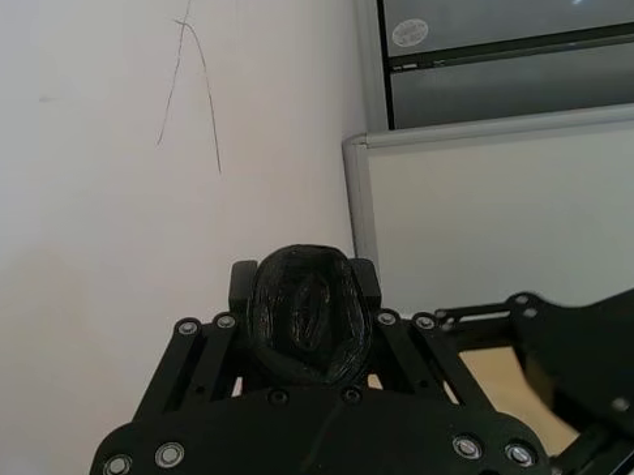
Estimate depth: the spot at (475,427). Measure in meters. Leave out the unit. 0.105
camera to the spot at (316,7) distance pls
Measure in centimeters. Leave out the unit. 76.1
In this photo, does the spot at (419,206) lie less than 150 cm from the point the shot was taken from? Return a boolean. true
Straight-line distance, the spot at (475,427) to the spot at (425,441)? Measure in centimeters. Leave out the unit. 1.1
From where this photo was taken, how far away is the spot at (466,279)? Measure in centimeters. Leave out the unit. 100.4
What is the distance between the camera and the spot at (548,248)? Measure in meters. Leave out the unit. 0.961
